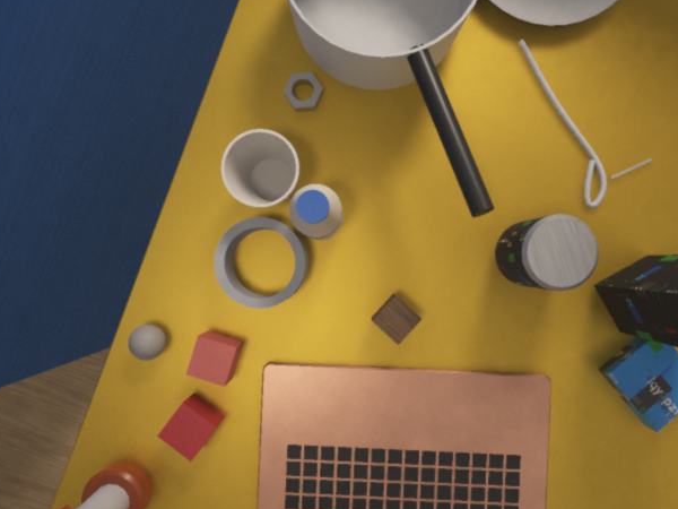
So how far away from us is the cup located at 260,167 in this picture?
(1) 66 centimetres (2) 16 centimetres (3) 8 centimetres (4) 32 centimetres

(1)

What's the depth to the box located at 653,381?
(1) 62 centimetres (2) 36 centimetres

(1)

Work out how far the block located at 396,319 is from the camera's viewpoint.
(1) 18 centimetres (2) 9 centimetres (3) 62 centimetres (4) 33 centimetres

(3)

camera to the surface at 402,20 distance pls
(1) 66 centimetres (2) 98 centimetres (3) 145 centimetres

(1)

Give the 3D distance separating the block located at 396,319 and the box located at 653,381.
(1) 29 centimetres (2) 14 centimetres (3) 7 centimetres (4) 61 centimetres

(1)

How far off is the surface at 474,214 from whoever took this picture?
(1) 52 centimetres (2) 26 centimetres

(1)

